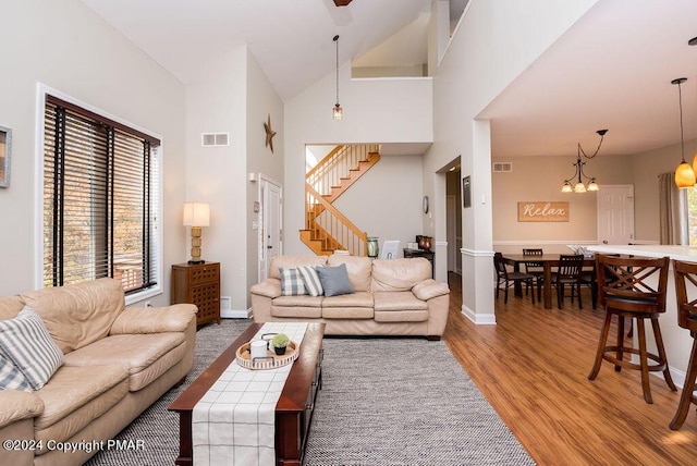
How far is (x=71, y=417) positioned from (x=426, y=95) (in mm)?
6929

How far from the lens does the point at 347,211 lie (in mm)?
8336

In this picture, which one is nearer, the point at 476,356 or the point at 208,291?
the point at 476,356

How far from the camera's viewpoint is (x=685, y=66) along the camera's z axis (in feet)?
10.3

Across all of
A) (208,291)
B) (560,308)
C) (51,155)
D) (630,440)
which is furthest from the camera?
(560,308)

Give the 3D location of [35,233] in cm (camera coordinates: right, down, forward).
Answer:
(-244, 0, 260)

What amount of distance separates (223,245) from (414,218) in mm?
4842

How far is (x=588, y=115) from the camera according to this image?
4.43 metres

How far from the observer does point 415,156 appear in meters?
8.12

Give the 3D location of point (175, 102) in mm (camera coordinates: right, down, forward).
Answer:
(-2362, -1781, 4570)

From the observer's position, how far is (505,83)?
138 inches

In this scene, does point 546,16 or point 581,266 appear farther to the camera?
point 581,266

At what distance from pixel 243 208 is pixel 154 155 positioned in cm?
126

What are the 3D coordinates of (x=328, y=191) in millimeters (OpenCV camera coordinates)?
(-502, -1044, 8320)

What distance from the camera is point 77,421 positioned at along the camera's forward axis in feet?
5.34

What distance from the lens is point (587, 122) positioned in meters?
4.72

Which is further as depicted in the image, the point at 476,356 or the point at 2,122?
the point at 476,356

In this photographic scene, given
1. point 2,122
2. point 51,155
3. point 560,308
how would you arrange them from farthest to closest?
point 560,308
point 51,155
point 2,122

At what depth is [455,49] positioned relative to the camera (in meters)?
5.21

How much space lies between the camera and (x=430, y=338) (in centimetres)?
377

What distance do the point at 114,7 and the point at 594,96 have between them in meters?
5.11

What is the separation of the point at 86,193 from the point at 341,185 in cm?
563

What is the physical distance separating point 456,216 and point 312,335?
24.5ft
